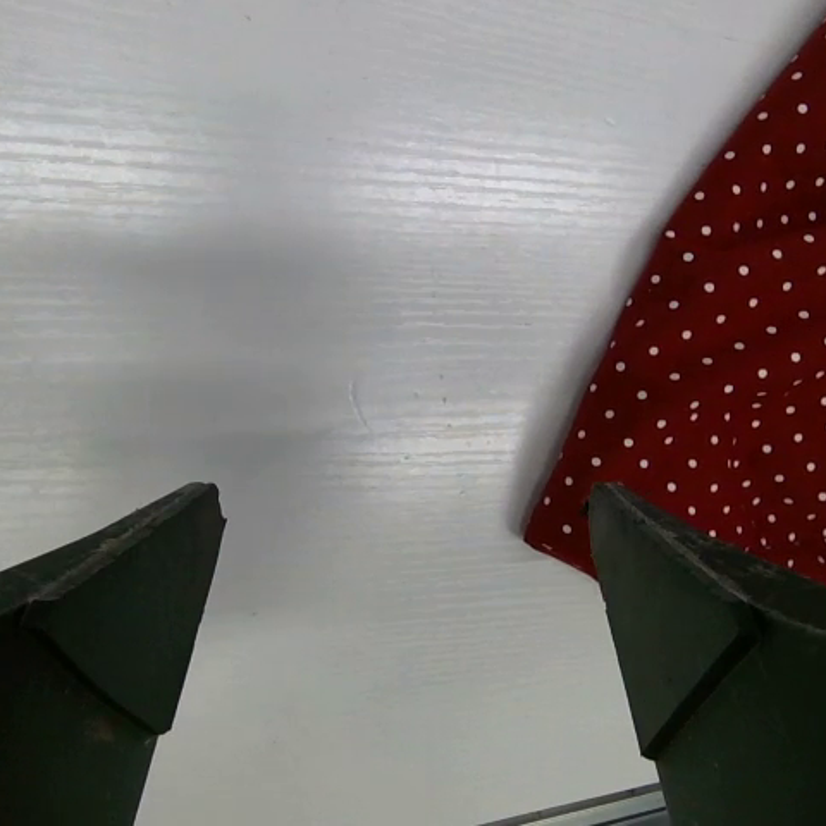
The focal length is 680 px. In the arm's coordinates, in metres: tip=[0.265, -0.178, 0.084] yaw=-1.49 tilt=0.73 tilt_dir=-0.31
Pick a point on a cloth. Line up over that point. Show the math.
Cloth: pixel (778, 396)
Where the gripper would land: (337, 425)
Gap right in the picture ≈ 0.165 m
Gap up in the picture ≈ 0.002 m
Picture right, in the arm's axes = (cos(yaw), sin(yaw)) = (cos(-1.49), sin(-1.49)) = (0.081, -0.997)
Picture up, in the arm's axes = (-sin(yaw), cos(yaw)) = (0.997, 0.081)
Move = gap right × picture right + gap up × picture up = 0.165 × (0.081, -0.997) + 0.002 × (0.997, 0.081) = (0.015, -0.164) m
Target = tip + move = (0.265, -0.178) + (0.015, -0.164) = (0.280, -0.342) m
Length of the move = √(0.015² + (-0.164)²) = 0.165 m
Lined up already (within 0.02 m)? 0.165 ≥ 0.02, so no
